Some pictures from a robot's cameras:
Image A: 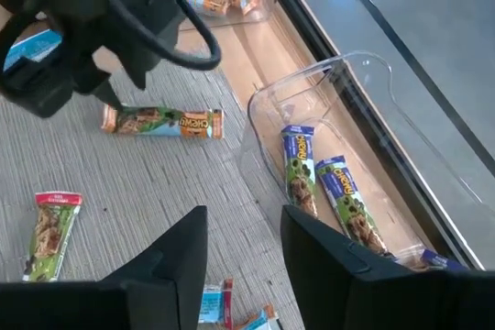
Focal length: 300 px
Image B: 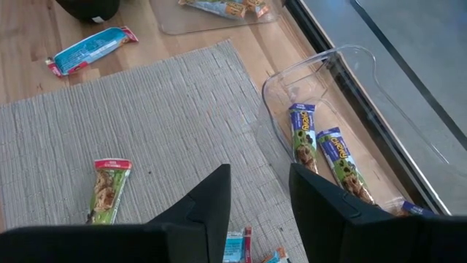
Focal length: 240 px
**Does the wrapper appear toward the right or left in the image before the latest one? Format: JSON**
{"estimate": "left"}

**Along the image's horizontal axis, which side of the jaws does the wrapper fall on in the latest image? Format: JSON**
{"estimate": "right"}

